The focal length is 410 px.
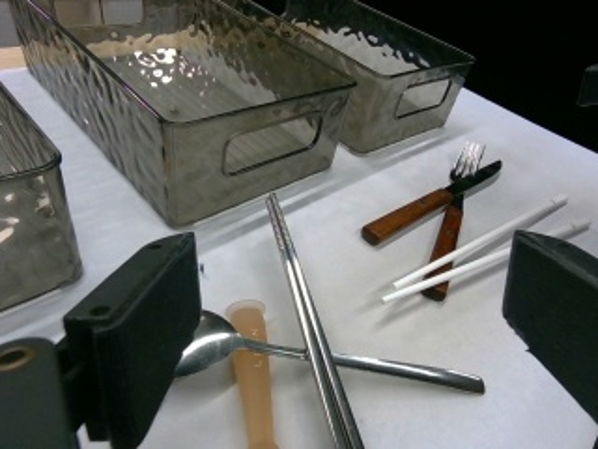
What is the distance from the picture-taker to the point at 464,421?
7.80 inches

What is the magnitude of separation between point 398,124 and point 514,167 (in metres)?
0.138

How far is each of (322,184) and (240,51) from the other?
161mm

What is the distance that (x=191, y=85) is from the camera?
0.408 metres

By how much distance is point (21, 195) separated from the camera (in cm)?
17.1

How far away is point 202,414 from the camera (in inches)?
7.21

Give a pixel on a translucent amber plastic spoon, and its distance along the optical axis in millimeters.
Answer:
[253, 367], 189 millimeters

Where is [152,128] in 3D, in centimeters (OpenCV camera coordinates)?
(-7.9, -5.2, 22.5)

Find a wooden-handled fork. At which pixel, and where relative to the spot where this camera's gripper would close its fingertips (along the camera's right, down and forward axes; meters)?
[449, 229], offset (0.096, -0.004, 0.184)

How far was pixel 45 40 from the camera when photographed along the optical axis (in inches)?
12.12

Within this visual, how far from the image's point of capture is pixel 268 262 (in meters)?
0.256

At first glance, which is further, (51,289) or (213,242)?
(213,242)

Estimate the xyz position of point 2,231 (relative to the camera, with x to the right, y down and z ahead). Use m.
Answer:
(-0.124, 0.003, 0.176)

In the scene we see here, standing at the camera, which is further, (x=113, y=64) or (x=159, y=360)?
(x=113, y=64)

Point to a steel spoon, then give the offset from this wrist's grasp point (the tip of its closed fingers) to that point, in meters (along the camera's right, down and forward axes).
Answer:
(232, 343), offset (-0.047, 0.048, 0.078)

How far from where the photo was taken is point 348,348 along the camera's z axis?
0.219 metres

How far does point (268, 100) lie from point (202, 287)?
212mm

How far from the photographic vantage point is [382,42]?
47.6cm

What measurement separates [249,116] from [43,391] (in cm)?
20.6
